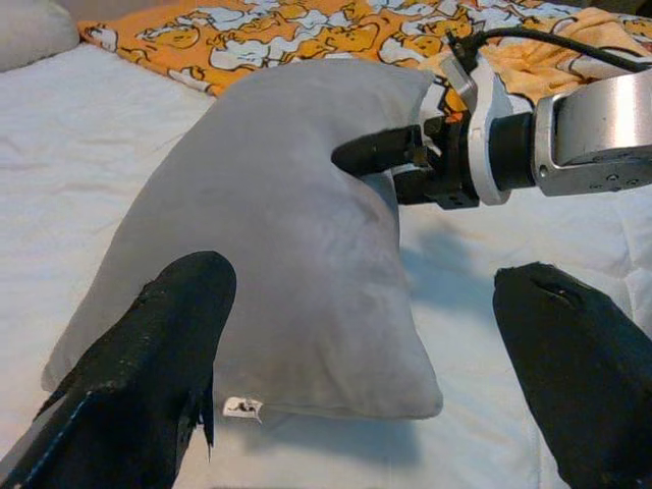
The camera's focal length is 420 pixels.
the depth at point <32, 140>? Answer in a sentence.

Measured from the camera, point <32, 140> is 62.5 cm away.

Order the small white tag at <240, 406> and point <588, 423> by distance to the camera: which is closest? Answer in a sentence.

Between the small white tag at <240, 406> and point <588, 423>, the lens is nearest to point <588, 423>.

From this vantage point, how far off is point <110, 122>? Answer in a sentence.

From the lens, point <110, 122> is about 65.6 cm away.

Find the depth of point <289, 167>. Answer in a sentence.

Point <289, 167> has a depth from the camera of 28.4 cm.

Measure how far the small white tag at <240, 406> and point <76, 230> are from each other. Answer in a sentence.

Between the small white tag at <240, 406> and point <76, 230>, the distance is 33.0 cm.

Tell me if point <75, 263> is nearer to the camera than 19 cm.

No

